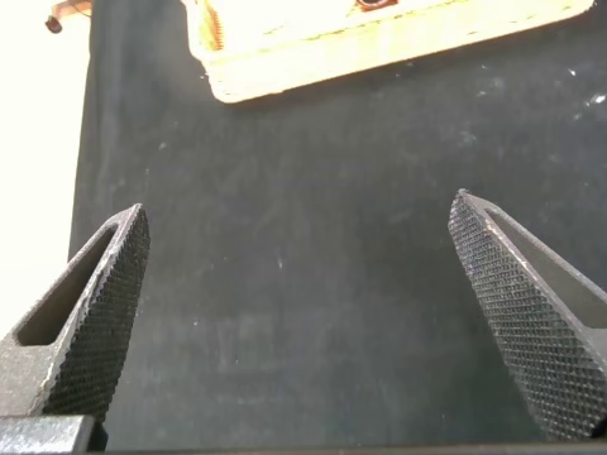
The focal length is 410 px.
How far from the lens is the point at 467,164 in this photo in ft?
1.248

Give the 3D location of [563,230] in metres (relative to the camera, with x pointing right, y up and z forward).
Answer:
(0.207, -0.002, 0.345)

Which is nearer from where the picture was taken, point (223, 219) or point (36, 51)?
point (223, 219)

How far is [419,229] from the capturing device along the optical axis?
36.2 centimetres

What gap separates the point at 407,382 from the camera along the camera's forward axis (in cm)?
31.7

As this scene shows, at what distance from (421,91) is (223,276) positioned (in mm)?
267

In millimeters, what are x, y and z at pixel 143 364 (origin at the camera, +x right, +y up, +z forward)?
(-142, -121, 350)

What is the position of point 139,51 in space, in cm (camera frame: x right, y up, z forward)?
(-21.6, 23.2, 51.7)

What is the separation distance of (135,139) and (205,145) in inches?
3.58

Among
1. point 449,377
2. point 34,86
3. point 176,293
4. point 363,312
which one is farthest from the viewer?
point 34,86

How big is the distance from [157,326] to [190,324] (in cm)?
3.2

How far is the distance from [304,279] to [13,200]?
5.154 ft

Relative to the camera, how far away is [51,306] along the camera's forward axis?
0.079 meters

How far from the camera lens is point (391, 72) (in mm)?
434

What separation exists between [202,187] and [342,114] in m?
0.161

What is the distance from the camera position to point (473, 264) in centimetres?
11.4

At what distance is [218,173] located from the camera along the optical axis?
0.418 m

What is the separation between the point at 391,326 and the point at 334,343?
1.86 inches

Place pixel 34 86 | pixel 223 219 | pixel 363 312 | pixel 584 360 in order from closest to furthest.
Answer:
1. pixel 584 360
2. pixel 363 312
3. pixel 223 219
4. pixel 34 86

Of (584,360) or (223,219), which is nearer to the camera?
(584,360)

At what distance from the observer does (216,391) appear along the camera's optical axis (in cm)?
33.2

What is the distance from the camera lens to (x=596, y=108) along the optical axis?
38.3 cm
